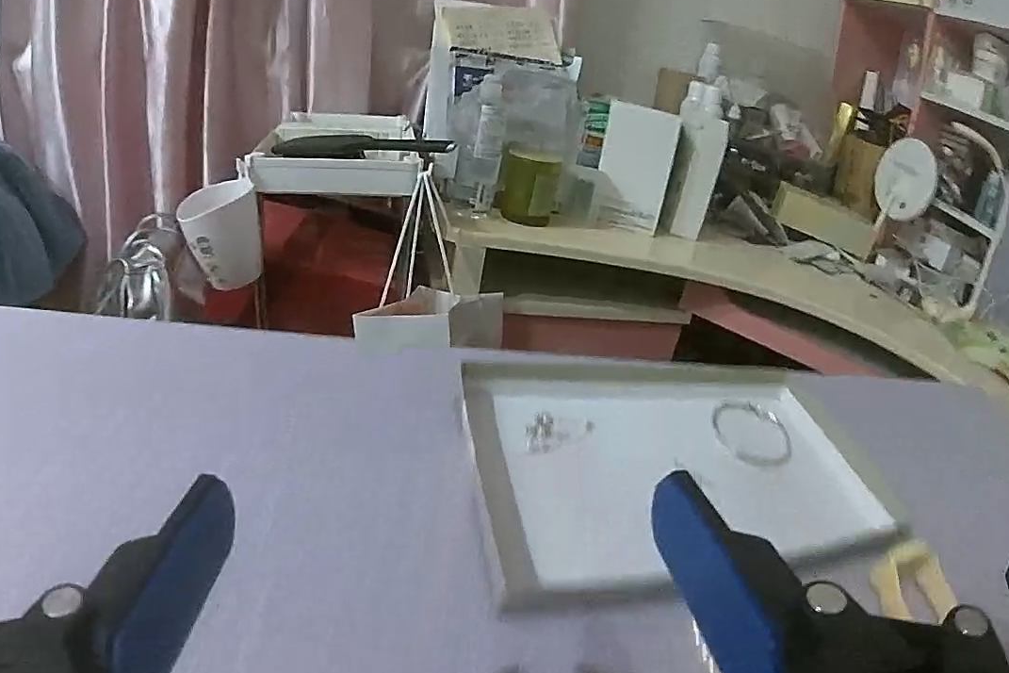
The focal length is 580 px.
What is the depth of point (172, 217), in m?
0.958
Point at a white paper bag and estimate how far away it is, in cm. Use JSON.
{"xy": [424, 320], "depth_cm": 68.0}
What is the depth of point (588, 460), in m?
0.363
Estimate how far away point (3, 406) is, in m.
0.323
